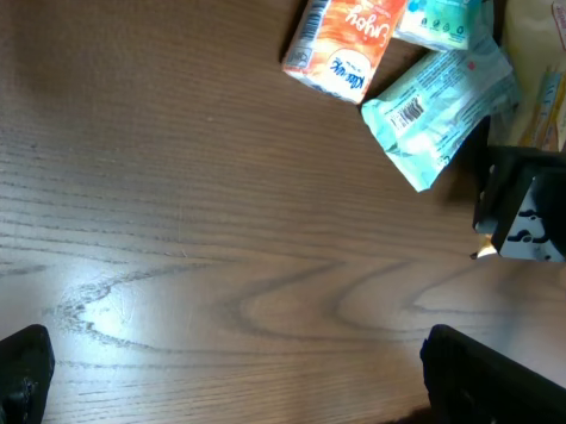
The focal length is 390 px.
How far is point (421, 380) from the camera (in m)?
0.431
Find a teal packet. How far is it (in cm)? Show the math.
Pixel: (458, 88)
Endpoints: (386, 154), (503, 56)
Size in the image = √((503 − 386)² + (154 − 56)²) = 153 px
Actual size ≈ 10.9 cm
Depth = focal length × actual size ÷ size in the image = 390 × 10.9 ÷ 153 = 27.8 cm
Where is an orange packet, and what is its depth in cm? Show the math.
Pixel: (348, 23)
Endpoints: (302, 15), (384, 52)
Size in the image = √((384 − 302)² + (52 − 15)²) = 90 px
Actual size ≈ 5.4 cm
Depth = focal length × actual size ÷ size in the image = 390 × 5.4 ÷ 90 = 23.4 cm
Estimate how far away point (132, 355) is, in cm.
27.3
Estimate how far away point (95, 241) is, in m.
0.235
